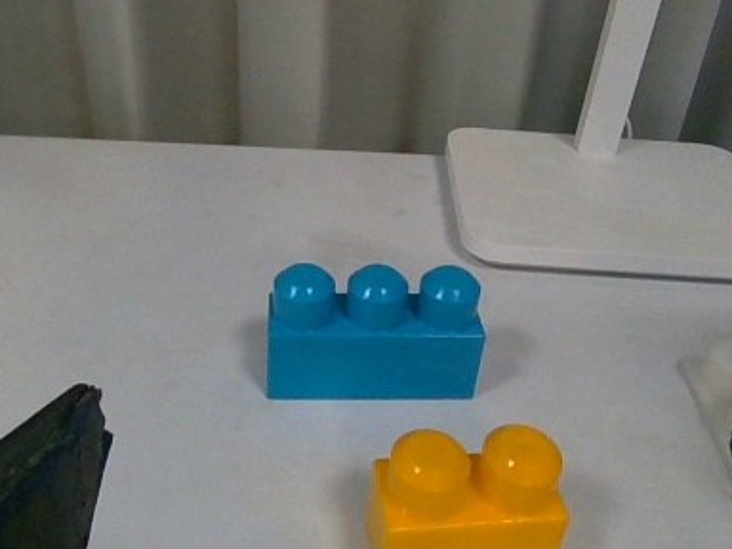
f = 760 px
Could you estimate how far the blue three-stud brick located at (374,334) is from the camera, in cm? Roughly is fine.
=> 33 centimetres
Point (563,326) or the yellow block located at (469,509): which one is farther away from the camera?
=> point (563,326)
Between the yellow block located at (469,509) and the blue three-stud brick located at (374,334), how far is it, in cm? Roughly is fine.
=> 10 centimetres
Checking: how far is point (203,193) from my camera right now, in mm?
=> 516 millimetres
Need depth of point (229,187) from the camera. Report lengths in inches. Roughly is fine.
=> 21 inches
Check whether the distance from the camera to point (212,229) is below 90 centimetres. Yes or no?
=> yes
